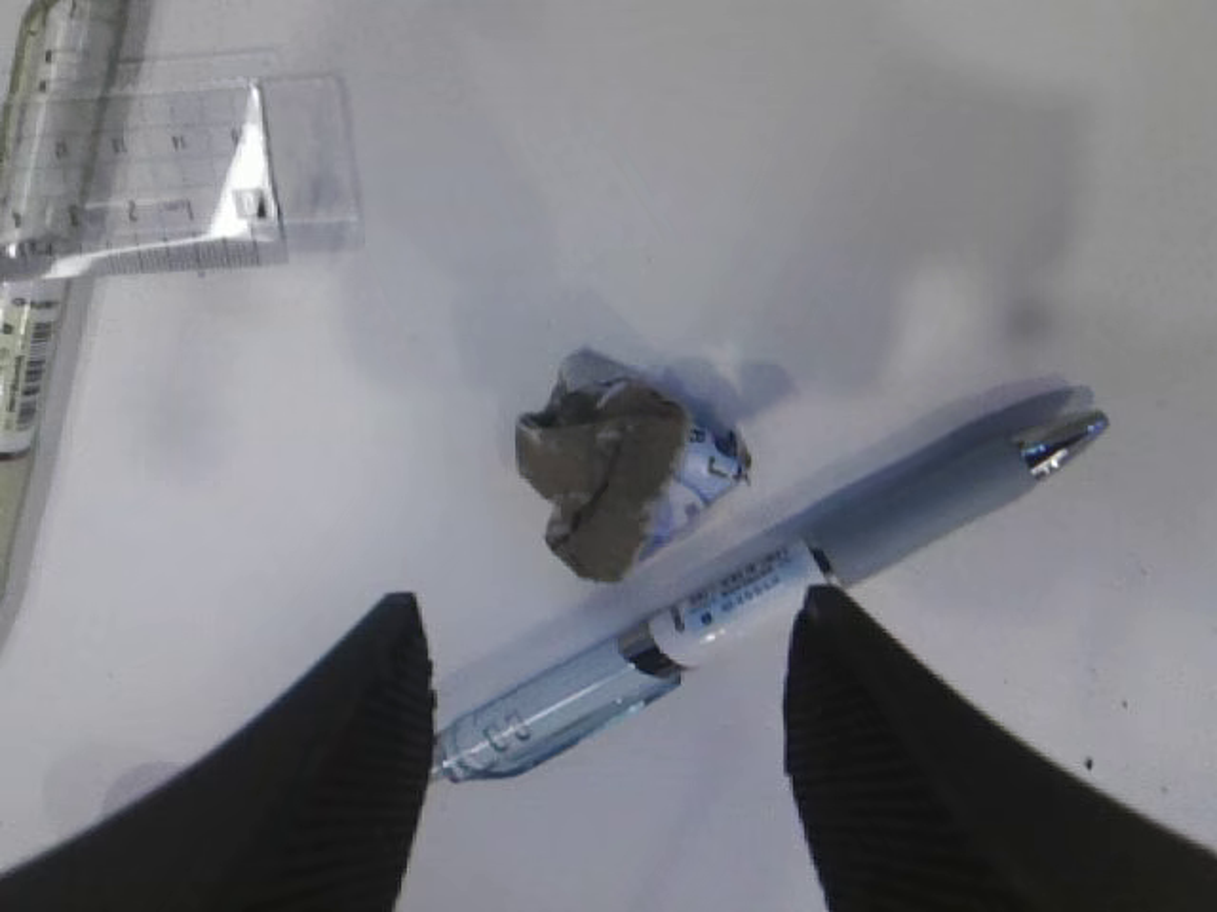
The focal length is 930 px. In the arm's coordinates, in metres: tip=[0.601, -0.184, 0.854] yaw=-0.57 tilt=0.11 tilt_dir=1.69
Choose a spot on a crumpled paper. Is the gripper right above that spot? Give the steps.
Crumpled paper: pixel (613, 474)
Spot straight below the gripper: (614, 504)
Gap right in the image ≈ 0.000 m
Gap up in the image ≈ 0.006 m
Image right, in the arm's axes = (cos(yaw), sin(yaw)) = (cos(-0.57), sin(-0.57)) = (0.842, -0.540)
Image up, in the arm's axes = (-sin(yaw), cos(yaw)) = (0.540, 0.842)
Move = gap right × image right + gap up × image up = 0.000 × (0.842, -0.540) + 0.006 × (0.540, 0.842) = (0.003, 0.005) m
Goal = tip + move = (0.601, -0.184) + (0.003, 0.005) = (0.604, -0.179) m
Length of the move = √(0.003² + 0.005²) = 0.006 m
Lined up (within 0.02 m)? 0.006 < 0.02, so yes
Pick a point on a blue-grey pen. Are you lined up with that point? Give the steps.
Blue-grey pen: pixel (763, 584)
Spot straight below the gripper: (614, 504)
Gap right in the image ≈ 0.027 m
Gap up in the image ≈ -0.020 m
Image right, in the arm's axes = (cos(yaw), sin(yaw)) = (cos(-0.57), sin(-0.57)) = (0.842, -0.540)
Image up, in the arm's axes = (-sin(yaw), cos(yaw)) = (0.540, 0.842)
Move = gap right × image right + gap up × image up = 0.027 × (0.842, -0.540) + (-0.020) × (0.540, 0.842) = (0.012, -0.031) m
Goal = tip + move = (0.601, -0.184) + (0.012, -0.031) = (0.613, -0.215) m
Length of the move = √(0.012² + (-0.031)²) = 0.033 m
Lined up (within 0.02 m)? 0.033 ≥ 0.02, so no
